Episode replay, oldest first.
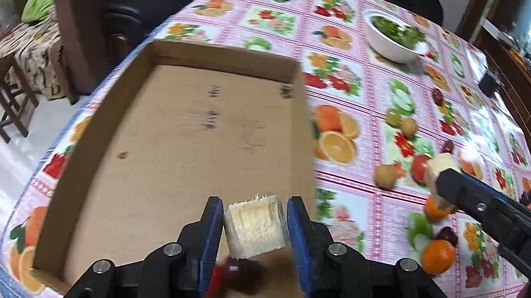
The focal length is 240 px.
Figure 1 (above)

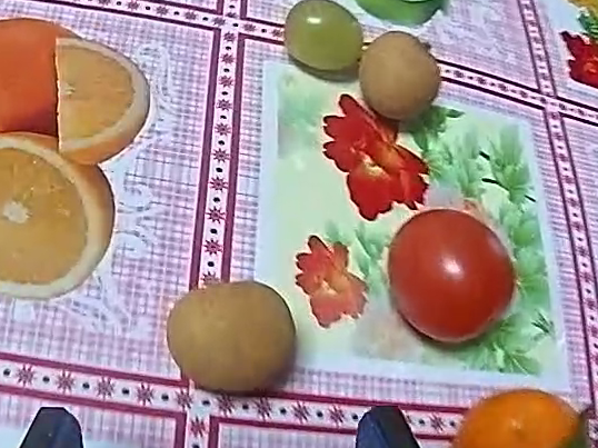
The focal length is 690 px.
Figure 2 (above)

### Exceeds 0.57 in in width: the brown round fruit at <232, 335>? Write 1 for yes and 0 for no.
1

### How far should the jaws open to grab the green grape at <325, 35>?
1.0 in

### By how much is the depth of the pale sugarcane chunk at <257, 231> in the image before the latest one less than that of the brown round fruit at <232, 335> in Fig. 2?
1.8 in

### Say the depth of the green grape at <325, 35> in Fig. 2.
7.9 in

